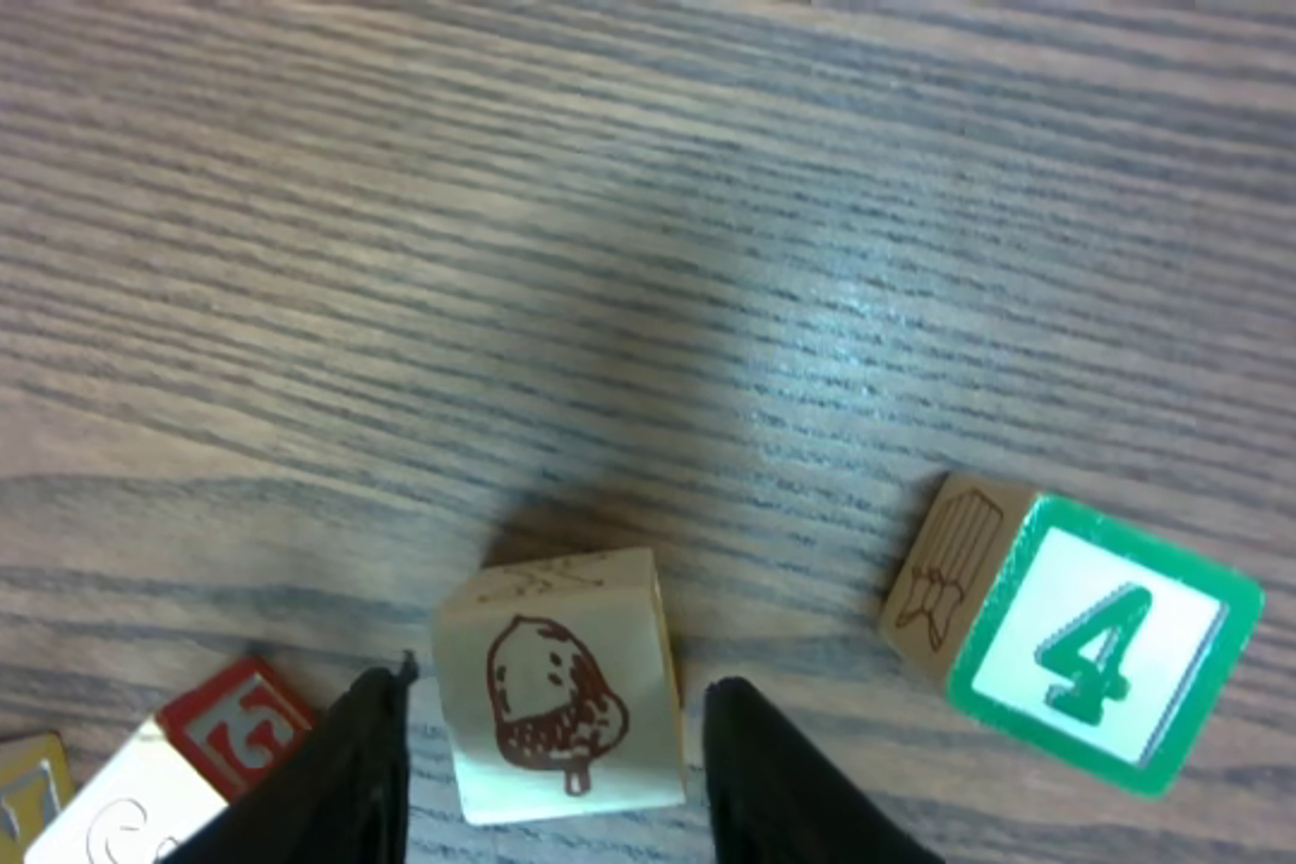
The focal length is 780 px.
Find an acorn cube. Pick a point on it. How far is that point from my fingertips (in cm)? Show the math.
Where the fingertips would meet: pixel (572, 714), depth ≈ 9.5 cm
Acorn cube: pixel (546, 673), depth ≈ 10.2 cm
Ahead = object depth - fingertip depth = 10.2 - 9.5 = 0.7 cm
Right of the fingertips ≈ -0.3 cm
Down from the fingertips ≈ -0.3 cm
Total distance = sqrt(ahead^2 + right^2 + down^2) = sqrt(0.7^2 + (-0.3)^2 + (-0.3)^2) = 0.8 cm
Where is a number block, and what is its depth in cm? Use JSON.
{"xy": [1078, 642], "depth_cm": 9.5}
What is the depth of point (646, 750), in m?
0.100
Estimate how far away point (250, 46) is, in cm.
13.5
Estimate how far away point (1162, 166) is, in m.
0.119
